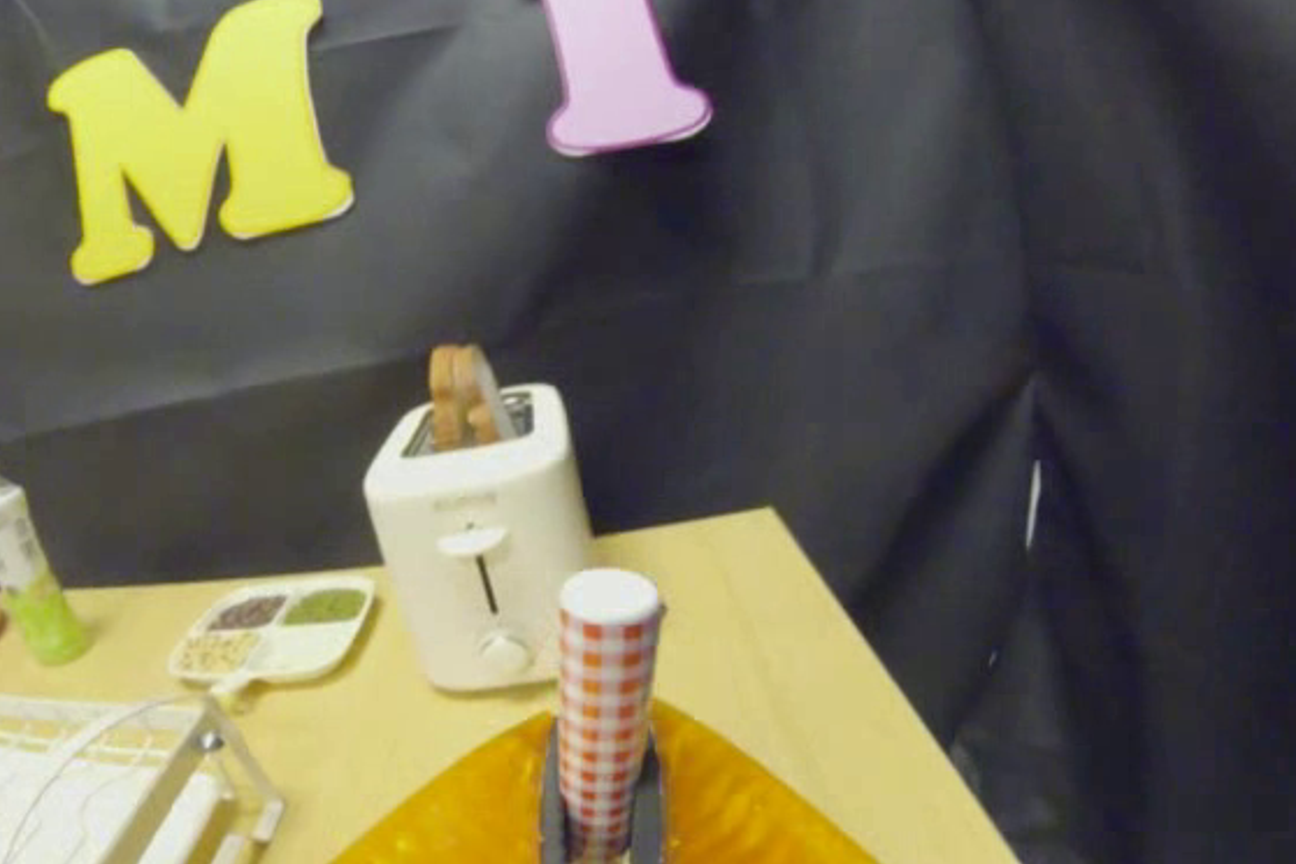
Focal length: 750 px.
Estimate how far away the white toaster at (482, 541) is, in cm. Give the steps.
Real size ≈ 12.4 cm
Opposite edges: (383, 562), (586, 521)
Apparent size = √((586 − 383)² + (562 − 521)²) = 207 px
Depth = focal length × real size / apparent size = 750 × 12.4 / 207 = 44.9 cm
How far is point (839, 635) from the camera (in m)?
0.462
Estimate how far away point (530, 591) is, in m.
0.434
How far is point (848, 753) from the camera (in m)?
0.334
